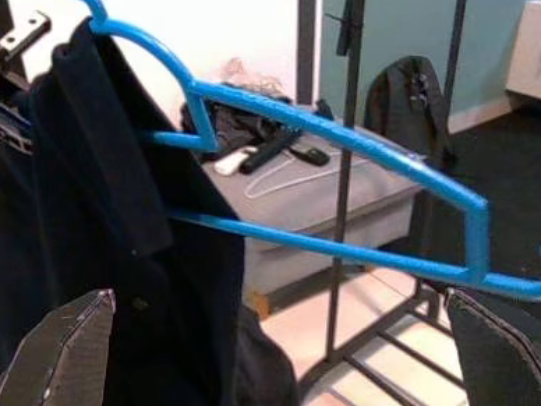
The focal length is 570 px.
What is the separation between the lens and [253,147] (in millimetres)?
1172

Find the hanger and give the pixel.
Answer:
(342, 141)

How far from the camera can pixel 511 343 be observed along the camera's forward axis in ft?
0.291

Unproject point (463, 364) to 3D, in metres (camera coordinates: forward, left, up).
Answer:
(0.108, -0.036, -0.031)

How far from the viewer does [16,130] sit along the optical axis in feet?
0.902

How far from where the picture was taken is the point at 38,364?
80 mm

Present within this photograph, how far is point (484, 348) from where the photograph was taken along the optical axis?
9.7 cm

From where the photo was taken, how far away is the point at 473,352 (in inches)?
4.00

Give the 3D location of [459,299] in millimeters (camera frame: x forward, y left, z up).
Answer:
(110, -36, -18)

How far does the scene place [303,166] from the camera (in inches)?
44.50

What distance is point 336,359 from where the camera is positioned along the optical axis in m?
1.068
